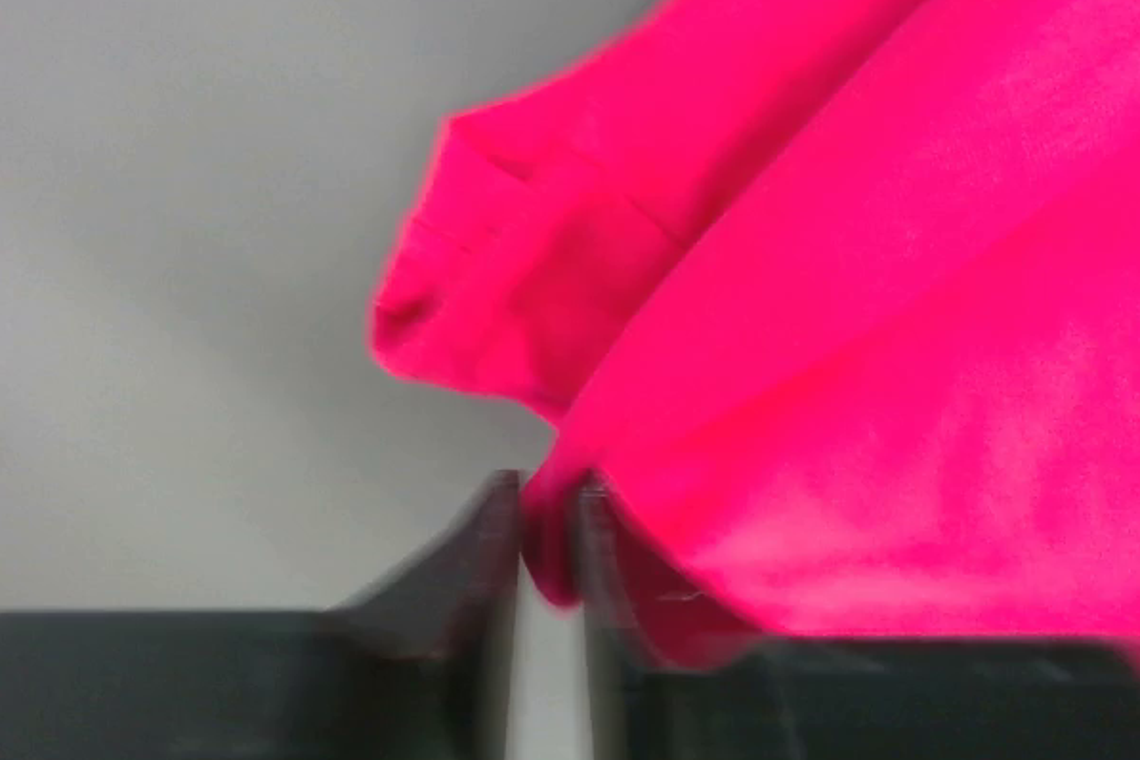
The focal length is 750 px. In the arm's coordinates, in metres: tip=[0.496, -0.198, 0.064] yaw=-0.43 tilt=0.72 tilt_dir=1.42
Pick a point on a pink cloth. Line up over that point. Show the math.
Pink cloth: pixel (802, 256)
Where the gripper would land: (547, 488)
Offset right in the picture: about 0.048 m
Offset up in the picture: about 0.045 m
Picture right, in the arm's axes = (cos(yaw), sin(yaw)) = (cos(-0.43), sin(-0.43)) = (0.909, -0.417)
Picture up, in the arm's axes = (-sin(yaw), cos(yaw)) = (0.417, 0.909)
Move = offset right * picture right + offset up * picture up = 0.048 * (0.909, -0.417) + 0.045 * (0.417, 0.909) = (0.062, 0.021) m
New position = tip + move = (0.496, -0.198) + (0.062, 0.021) = (0.558, -0.177) m
Length of the move = sqrt(0.062^2 + 0.021^2) = 0.065 m
Already lined up (within 0.02 m)? 0.065 >= 0.02, so no
